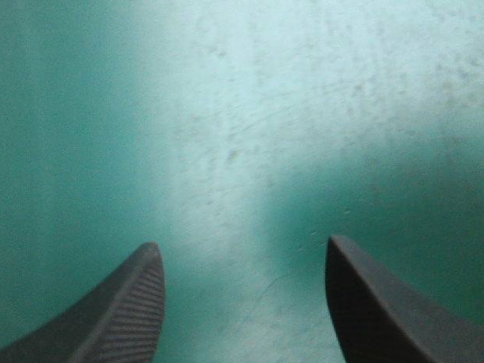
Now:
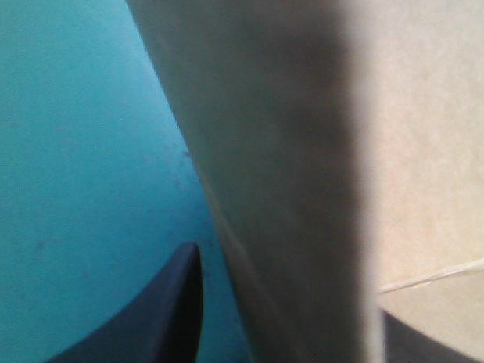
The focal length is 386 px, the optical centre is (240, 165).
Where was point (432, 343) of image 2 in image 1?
on the gripper
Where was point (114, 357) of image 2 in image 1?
on the gripper
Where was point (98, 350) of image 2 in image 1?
on the gripper
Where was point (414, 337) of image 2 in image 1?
on the gripper
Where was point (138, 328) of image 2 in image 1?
on the gripper
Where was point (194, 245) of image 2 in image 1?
on the gripper
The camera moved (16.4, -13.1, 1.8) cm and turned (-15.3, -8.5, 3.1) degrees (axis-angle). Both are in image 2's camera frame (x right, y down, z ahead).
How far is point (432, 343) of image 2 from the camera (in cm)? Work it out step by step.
Same point in image 1: it moves with the camera, so can't triangulate
Estimated depth ≈ 6.6 cm
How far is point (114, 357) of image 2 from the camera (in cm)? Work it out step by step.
Same point in image 1: it moves with the camera, so can't triangulate
Estimated depth ≈ 6.3 cm
